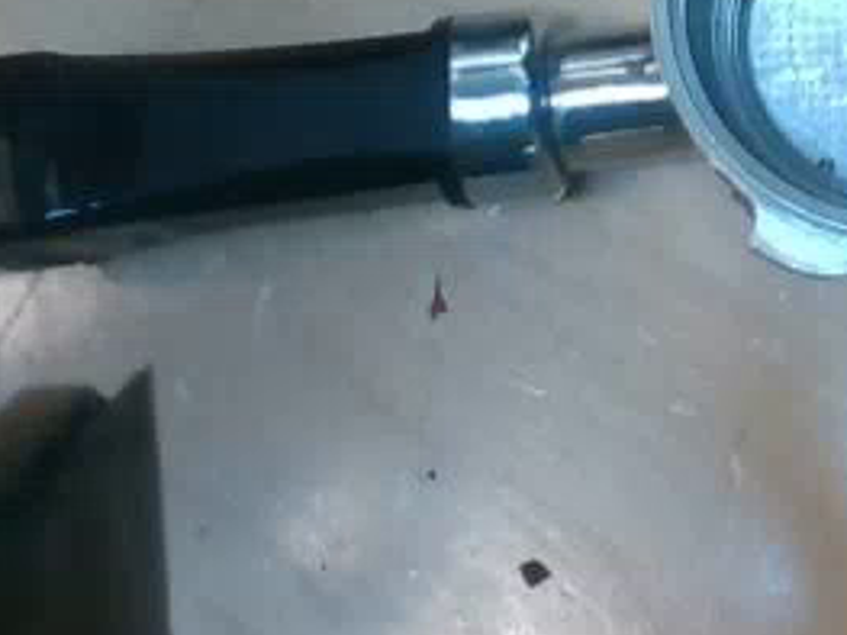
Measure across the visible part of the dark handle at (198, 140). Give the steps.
True span ≈ 2.2 cm
Opposite edges: (192, 55), (205, 219)
Span in the image = √((205 − 192)² + (219 − 55)²) = 165 px
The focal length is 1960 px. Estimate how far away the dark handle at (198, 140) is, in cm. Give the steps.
Distance from the camera = focal length × true span / span in the image = 1960 × 2.2 / 165 = 26.1 cm
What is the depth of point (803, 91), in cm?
24.5
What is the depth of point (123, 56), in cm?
26.8
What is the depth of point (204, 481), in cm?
27.7
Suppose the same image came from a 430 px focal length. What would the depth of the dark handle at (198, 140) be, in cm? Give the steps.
Distance from the camera = focal length × true span / span in the image = 430 × 2.2 / 165 = 5.7 cm
